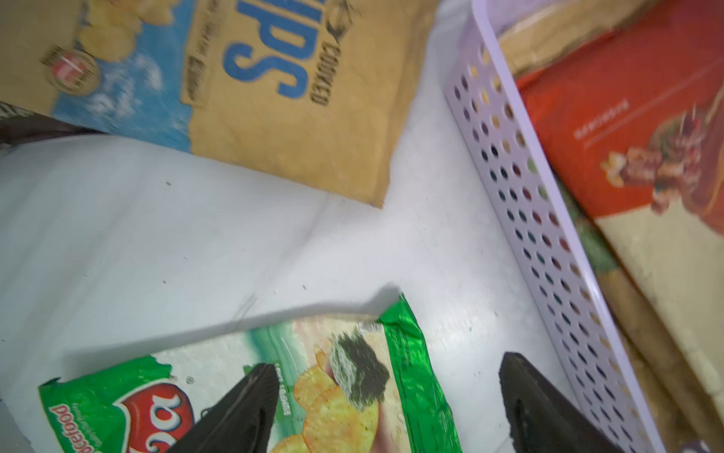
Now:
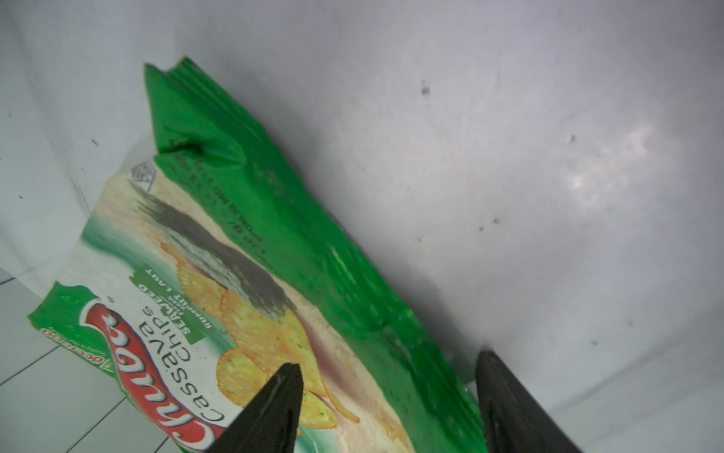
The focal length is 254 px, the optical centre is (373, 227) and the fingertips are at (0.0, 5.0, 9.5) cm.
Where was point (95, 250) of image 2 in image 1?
[246, 343]
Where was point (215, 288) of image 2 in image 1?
[327, 383]
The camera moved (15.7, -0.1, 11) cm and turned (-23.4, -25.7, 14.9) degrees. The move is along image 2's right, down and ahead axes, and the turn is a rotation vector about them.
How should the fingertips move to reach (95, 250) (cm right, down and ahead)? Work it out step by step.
Same point in image 1: (246, 343)
Lens distortion: small
Without the rotation = (246, 343) rotated by (23.4, 25.7, -14.9) degrees = (390, 237)
Parallax in x = 390 − 95 = 295 px
Pixels from centre = 390 − 373 = 17 px
Depth = (focal length × move right − pixels from centre × move ahead) / parallax = (254 × 15.7 − 17 × 11) / 295 = (3987.8 − 187) / 295 = 3800.8 / 295 = 12.9 cm
Right of the camera = (x − centre x) × depth / focal length = (95 − 373) × 12.9 / 254 = -14.1 cm
Down from the camera = (y − centre y) × depth / focal length = (250 − 227) × 12.9 / 254 = 1.2 cm
Offset = (right, down, depth) − fingertips = (-14.1, 1.2, 12.9) − (0.0, 5.0, 9.5) = (-14.1, -3.8, 3.4) cm
Would the fingertips close on that exact spot? no
